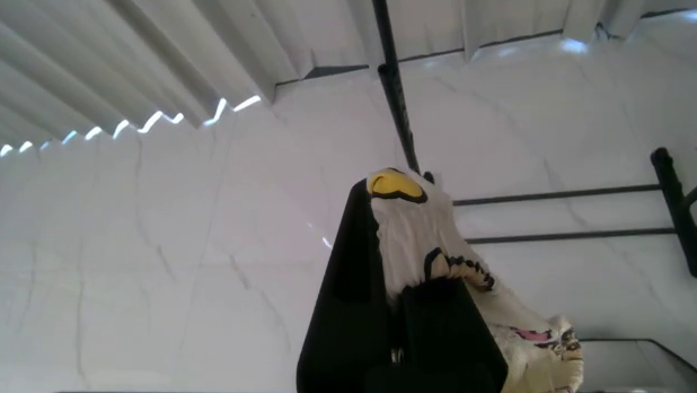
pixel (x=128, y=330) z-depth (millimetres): 1413
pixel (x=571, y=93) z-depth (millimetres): 1342
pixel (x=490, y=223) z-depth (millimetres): 1218
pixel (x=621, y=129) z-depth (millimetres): 1229
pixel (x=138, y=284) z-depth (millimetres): 1505
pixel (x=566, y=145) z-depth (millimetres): 1261
